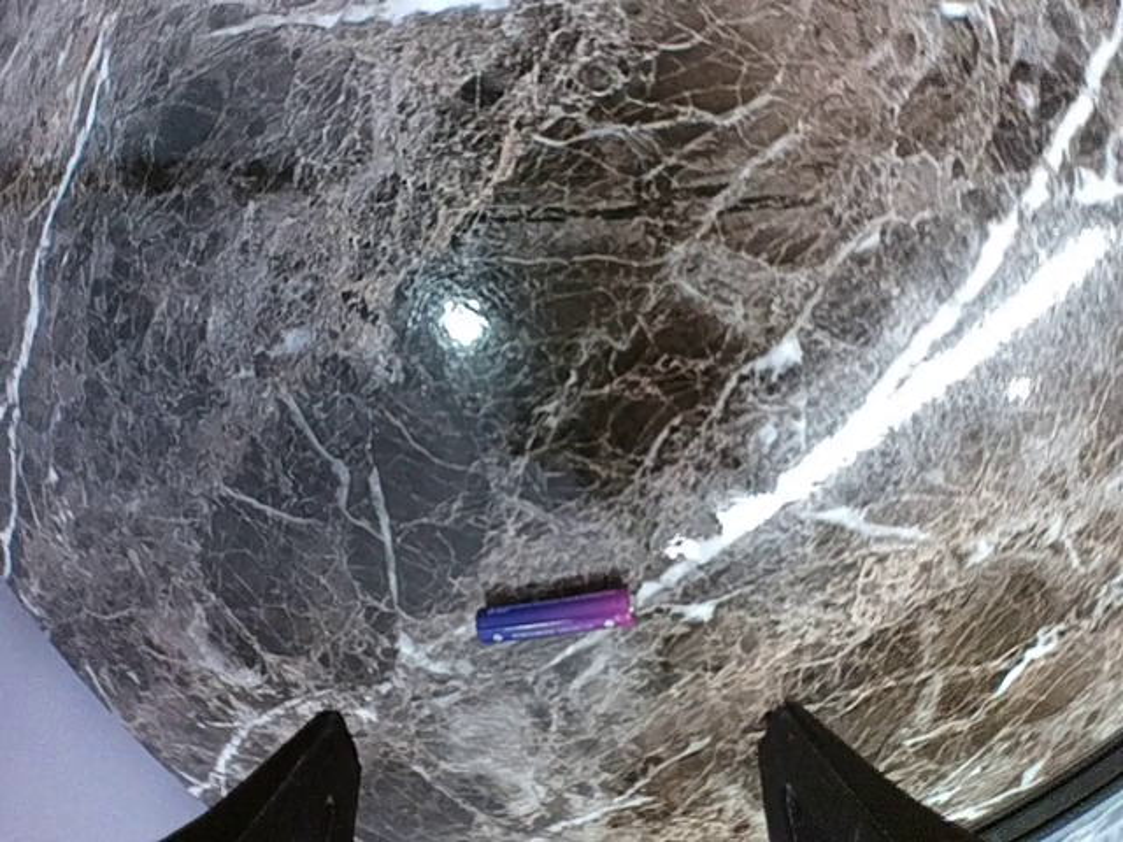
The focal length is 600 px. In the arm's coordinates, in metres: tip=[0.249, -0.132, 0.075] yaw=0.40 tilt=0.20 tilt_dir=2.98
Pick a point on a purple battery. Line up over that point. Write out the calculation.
Purple battery: at (606, 609)
Where the gripper would land: (601, 557)
Offset right in the image ≈ 0.003 m
Offset up in the image ≈ -0.011 m
Image right, in the arm's axes = (cos(yaw), sin(yaw)) = (cos(0.40), sin(0.40)) = (0.921, 0.389)
Image up, in the arm's axes = (-sin(yaw), cos(yaw)) = (-0.389, 0.921)
Move = offset right · image right + offset up · image up = 0.003 · (0.921, 0.389) + (-0.011) · (-0.389, 0.921) = (0.007, -0.009) m
New position = tip + move = (0.249, -0.132) + (0.007, -0.009) = (0.256, -0.141) m
Distance to move = √(0.007² + (-0.009)²) = 0.011 m
Lined up to begin with (within 0.02 m)? 0.011 < 0.02, so yes
